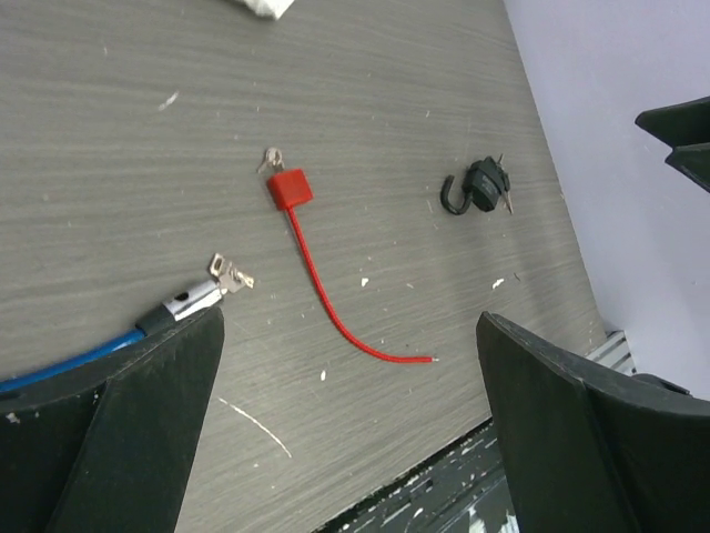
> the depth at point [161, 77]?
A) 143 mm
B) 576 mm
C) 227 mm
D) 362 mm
D) 362 mm
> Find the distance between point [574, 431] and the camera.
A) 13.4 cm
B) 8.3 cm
B) 8.3 cm
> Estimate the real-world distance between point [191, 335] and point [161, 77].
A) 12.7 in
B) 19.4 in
A) 12.7 in
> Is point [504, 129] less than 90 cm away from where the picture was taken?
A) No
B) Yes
B) Yes
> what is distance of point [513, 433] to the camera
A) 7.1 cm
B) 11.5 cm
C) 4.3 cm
B) 11.5 cm
